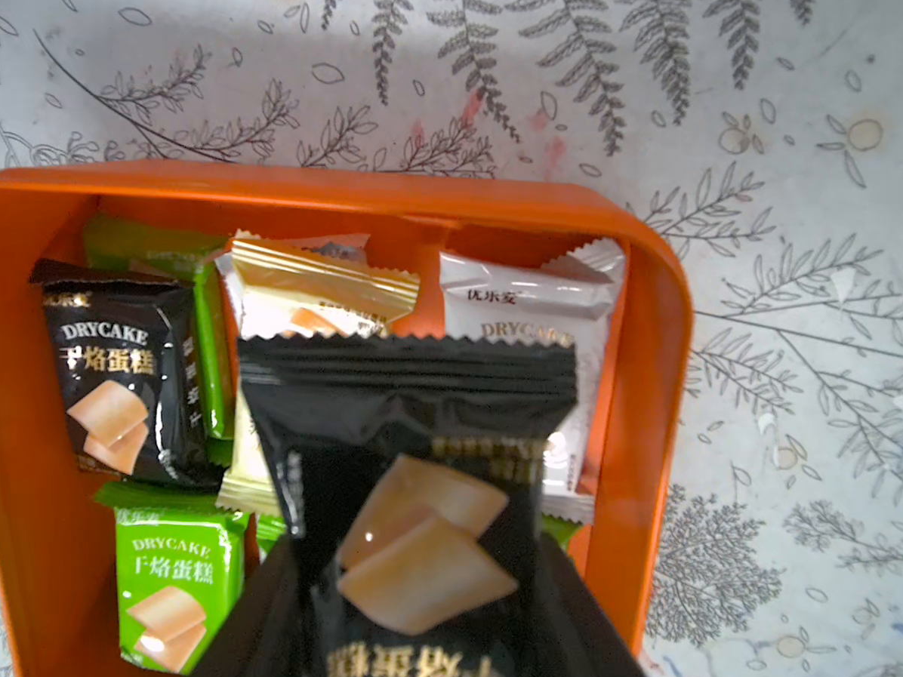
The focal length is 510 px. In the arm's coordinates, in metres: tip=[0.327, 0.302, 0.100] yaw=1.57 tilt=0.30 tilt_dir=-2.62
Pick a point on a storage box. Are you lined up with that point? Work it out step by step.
Storage box: pixel (16, 218)
Spot straight below the gripper: (417, 560)
Error right in the image ~ -0.122 m
Error up in the image ~ 0.053 m
Image right, in the arm's axes = (cos(yaw), sin(yaw)) = (cos(1.57), sin(1.57)) = (0.001, 1.000)
Image up, in the arm's axes = (-sin(yaw), cos(yaw)) = (-1.000, 0.001)
Move = error right * image right + error up * image up = -0.122 * (0.001, 1.000) + 0.053 * (-1.000, 0.001) = (-0.053, -0.122) m
Goal = tip + move = (0.327, 0.302) + (-0.053, -0.122) = (0.274, 0.180) m
Distance to move = sqrt((-0.053)**2 + (-0.122)**2) = 0.133 m
Lined up (within 0.02 m)? 0.133 >= 0.02, so no
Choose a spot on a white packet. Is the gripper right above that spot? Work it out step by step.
White packet: pixel (554, 303)
Spot straight below the gripper: (417, 560)
Error right in the image ~ 0.030 m
Error up in the image ~ 0.031 m
Image right, in the arm's axes = (cos(yaw), sin(yaw)) = (cos(1.57), sin(1.57)) = (0.001, 1.000)
Image up, in the arm's axes = (-sin(yaw), cos(yaw)) = (-1.000, 0.001)
Move = error right * image right + error up * image up = 0.030 * (0.001, 1.000) + 0.031 * (-1.000, 0.001) = (-0.031, 0.030) m
Goal = tip + move = (0.327, 0.302) + (-0.031, 0.030) = (0.296, 0.332) m
Distance to move = sqrt((-0.031)**2 + 0.030**2) = 0.043 m
Lined up (within 0.02 m)? 0.043 >= 0.02, so no
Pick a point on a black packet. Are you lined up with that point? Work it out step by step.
Black packet: pixel (121, 318)
Spot straight below the gripper: (417, 560)
Error right in the image ~ -0.099 m
Error up in the image ~ 0.024 m
Image right, in the arm's axes = (cos(yaw), sin(yaw)) = (cos(1.57), sin(1.57)) = (0.001, 1.000)
Image up, in the arm's axes = (-sin(yaw), cos(yaw)) = (-1.000, 0.001)
Move = error right * image right + error up * image up = -0.099 * (0.001, 1.000) + 0.024 * (-1.000, 0.001) = (-0.024, -0.099) m
Goal = tip + move = (0.327, 0.302) + (-0.024, -0.099) = (0.303, 0.203) m
Distance to move = sqrt((-0.024)**2 + (-0.099)**2) = 0.102 m
Lined up (within 0.02 m)? 0.102 >= 0.02, so no
